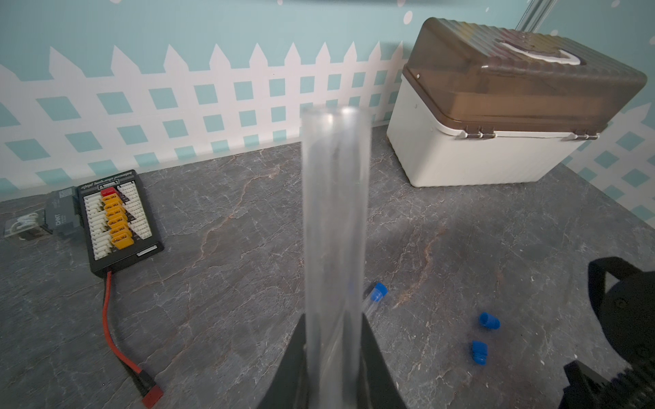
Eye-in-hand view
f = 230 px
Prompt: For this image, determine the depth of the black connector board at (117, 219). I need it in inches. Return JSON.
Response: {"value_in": 11.3}

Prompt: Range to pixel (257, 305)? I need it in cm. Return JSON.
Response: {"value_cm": 27.5}

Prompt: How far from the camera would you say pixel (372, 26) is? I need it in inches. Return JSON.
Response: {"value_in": 17.0}

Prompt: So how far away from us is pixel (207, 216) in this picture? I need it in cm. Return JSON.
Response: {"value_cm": 33.9}

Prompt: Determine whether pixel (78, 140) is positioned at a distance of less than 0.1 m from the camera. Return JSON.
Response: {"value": false}

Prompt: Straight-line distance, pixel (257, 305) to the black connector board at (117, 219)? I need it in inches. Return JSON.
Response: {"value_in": 8.1}

